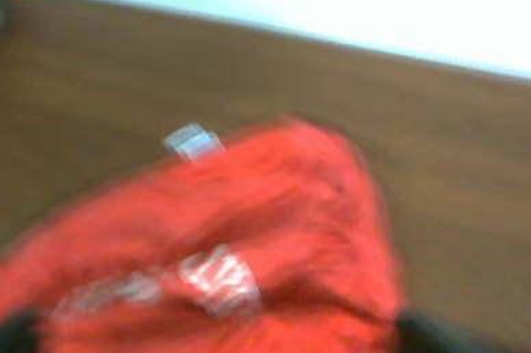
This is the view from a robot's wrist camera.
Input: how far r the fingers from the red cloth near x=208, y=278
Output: 25.1 centimetres.
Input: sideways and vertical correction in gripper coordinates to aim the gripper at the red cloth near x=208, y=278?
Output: 0.6 centimetres to the left and 14.8 centimetres down.
